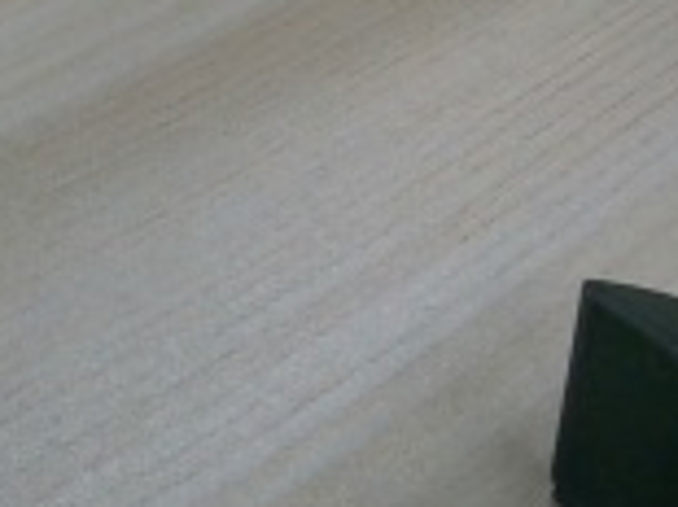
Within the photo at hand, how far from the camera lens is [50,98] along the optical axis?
13.5 cm

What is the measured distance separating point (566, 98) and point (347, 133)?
35 mm

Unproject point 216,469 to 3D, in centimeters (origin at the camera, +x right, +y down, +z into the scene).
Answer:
(-1.5, 2.6, 11.4)

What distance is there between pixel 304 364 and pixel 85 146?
44 mm

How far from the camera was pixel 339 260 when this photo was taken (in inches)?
5.19

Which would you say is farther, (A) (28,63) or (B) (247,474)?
(A) (28,63)

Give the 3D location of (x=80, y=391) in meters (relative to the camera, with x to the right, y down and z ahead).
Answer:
(-0.032, 0.017, 0.115)

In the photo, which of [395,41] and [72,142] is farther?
[395,41]

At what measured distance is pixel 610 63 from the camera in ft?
0.52

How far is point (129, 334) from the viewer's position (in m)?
0.12

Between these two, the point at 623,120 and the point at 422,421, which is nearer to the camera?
the point at 422,421

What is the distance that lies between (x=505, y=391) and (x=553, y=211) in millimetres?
29

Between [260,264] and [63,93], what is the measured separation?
4.0 centimetres

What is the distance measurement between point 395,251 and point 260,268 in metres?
0.02

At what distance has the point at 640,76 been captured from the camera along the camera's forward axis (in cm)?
15.9

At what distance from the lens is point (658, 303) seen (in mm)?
95

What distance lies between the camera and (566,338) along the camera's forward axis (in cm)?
13.3

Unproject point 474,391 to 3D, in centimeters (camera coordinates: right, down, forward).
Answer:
(1.6, 1.8, 12.6)

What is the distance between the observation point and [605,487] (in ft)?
0.31

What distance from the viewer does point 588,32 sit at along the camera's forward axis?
162 mm

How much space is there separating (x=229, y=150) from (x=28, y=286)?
3.6 centimetres
